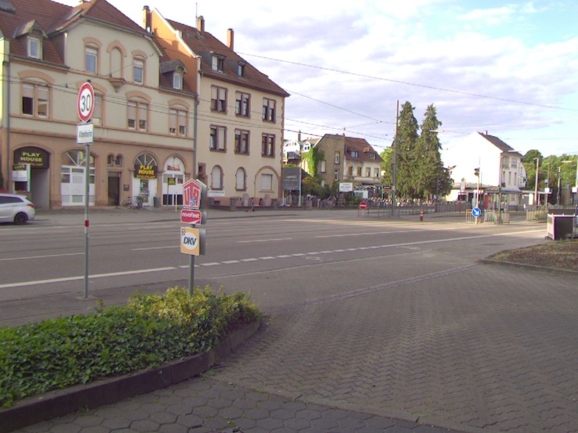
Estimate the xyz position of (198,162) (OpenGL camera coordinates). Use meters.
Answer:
(-8.03, 4.59, -45.61)

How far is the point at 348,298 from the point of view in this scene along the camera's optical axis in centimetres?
882

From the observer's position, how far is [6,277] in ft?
32.4

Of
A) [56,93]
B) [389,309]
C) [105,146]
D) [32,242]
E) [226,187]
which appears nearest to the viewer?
[389,309]

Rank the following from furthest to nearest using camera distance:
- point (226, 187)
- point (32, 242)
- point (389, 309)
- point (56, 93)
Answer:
point (226, 187) > point (56, 93) > point (32, 242) > point (389, 309)

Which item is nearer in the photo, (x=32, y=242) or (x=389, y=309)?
(x=389, y=309)

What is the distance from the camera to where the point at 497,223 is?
109 ft

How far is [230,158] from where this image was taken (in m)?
48.1

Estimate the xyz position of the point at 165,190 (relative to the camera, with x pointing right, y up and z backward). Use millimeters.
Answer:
(-9571, 1922, -39867)

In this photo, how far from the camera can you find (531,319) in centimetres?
726

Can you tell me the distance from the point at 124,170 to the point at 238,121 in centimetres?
1342

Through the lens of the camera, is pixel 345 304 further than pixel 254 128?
No

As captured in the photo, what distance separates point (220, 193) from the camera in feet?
155

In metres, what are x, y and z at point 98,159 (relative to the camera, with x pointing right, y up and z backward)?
(-13.81, 3.96, -37.06)

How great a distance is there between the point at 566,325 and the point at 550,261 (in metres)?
6.10

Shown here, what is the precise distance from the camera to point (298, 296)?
357 inches

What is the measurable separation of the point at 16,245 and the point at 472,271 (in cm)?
1201

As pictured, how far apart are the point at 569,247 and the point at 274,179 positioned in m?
40.0

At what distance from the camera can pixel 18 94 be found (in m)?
32.3

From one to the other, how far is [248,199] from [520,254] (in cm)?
3619

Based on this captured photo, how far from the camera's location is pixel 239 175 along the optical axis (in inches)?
1947

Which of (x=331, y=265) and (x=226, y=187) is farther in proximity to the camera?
(x=226, y=187)

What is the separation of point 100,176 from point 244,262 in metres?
27.5
